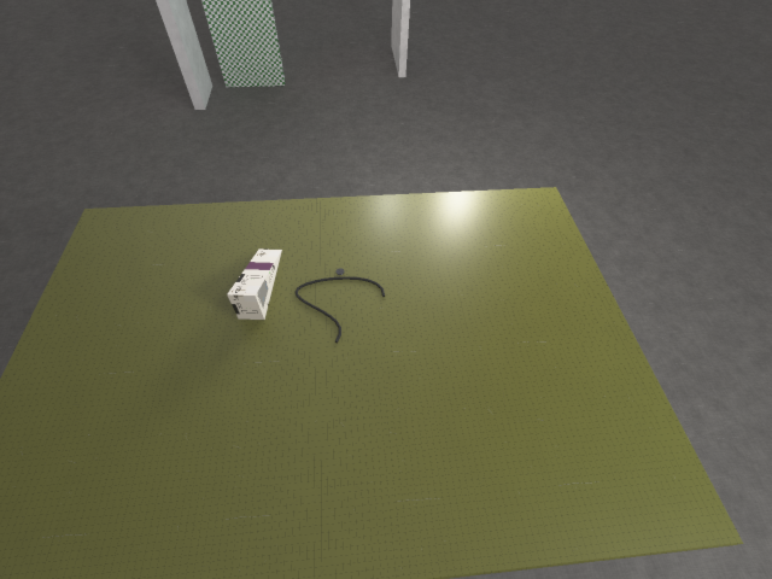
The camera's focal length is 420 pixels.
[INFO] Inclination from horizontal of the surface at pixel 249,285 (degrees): 23
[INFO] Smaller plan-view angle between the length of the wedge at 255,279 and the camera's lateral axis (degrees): 88
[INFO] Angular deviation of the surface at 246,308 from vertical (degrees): 0
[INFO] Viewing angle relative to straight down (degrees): 37
